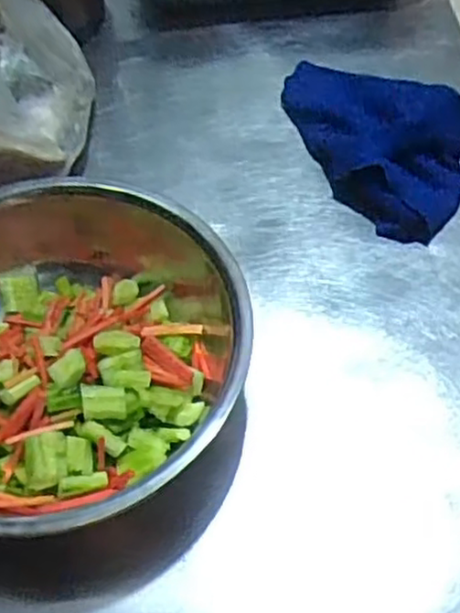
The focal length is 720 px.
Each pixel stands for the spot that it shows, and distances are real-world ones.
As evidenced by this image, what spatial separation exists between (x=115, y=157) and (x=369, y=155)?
23.0cm

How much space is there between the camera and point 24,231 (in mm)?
532

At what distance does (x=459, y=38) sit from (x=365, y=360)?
392 millimetres

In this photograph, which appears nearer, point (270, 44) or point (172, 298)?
point (172, 298)

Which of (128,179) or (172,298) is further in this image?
(128,179)

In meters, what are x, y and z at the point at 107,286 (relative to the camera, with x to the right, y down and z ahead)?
(-0.093, -0.014, 0.551)

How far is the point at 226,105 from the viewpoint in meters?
0.695

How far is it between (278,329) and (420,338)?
0.103 m

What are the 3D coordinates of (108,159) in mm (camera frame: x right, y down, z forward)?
(-110, -129, 668)

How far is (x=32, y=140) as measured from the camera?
23.10 inches

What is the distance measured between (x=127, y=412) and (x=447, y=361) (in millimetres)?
232

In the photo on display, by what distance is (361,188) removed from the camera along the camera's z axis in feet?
1.929

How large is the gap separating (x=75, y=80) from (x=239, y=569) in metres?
0.449

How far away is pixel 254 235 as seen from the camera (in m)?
0.596

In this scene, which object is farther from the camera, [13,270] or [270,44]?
[270,44]

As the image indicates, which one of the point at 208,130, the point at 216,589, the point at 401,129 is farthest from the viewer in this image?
the point at 208,130

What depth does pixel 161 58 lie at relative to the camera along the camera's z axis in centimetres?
77.6

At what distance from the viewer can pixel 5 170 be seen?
1.902 feet

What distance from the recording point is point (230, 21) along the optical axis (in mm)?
767

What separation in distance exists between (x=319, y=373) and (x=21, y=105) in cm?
33.0

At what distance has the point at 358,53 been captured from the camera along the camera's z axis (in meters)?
0.733

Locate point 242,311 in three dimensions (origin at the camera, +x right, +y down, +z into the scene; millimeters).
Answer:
(8, 4, 463)

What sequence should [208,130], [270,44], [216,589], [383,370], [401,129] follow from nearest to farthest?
[216,589] → [383,370] → [401,129] → [208,130] → [270,44]
